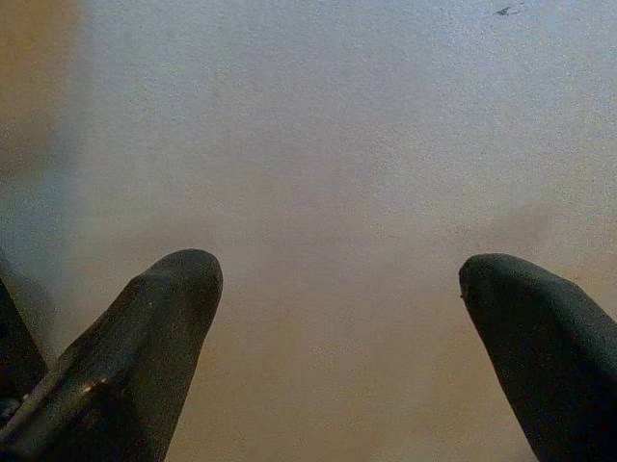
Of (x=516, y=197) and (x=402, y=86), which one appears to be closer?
(x=402, y=86)

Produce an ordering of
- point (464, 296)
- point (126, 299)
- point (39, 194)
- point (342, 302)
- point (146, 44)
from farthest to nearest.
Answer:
point (342, 302) → point (39, 194) → point (146, 44) → point (464, 296) → point (126, 299)

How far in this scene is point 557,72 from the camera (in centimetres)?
27.0

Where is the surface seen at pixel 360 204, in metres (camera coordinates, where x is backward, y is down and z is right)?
(-0.313, -0.019, 0.037)

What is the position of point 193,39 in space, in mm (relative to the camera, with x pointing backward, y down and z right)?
(-235, -113, -72)

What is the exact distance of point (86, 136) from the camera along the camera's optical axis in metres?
0.258

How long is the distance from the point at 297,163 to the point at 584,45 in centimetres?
20.6

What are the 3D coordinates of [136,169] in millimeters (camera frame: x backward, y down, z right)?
(-275, -41, -124)

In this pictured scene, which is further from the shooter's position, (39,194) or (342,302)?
(342,302)

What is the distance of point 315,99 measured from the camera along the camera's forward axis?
0.264 meters

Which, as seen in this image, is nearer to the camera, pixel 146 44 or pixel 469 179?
pixel 146 44

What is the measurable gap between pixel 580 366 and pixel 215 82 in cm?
24.3

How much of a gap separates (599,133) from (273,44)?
24.9 cm

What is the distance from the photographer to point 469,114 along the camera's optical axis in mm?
281

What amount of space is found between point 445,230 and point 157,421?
0.297m

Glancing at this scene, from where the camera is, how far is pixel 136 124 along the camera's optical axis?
25.8cm

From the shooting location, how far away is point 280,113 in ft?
0.873

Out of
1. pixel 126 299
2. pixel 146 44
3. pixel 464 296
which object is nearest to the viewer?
pixel 126 299

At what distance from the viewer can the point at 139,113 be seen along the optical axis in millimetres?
254

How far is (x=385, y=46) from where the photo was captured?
25.0 cm

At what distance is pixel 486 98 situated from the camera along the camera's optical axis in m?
0.276

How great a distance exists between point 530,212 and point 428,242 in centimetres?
8.7

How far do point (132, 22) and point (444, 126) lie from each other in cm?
21.2
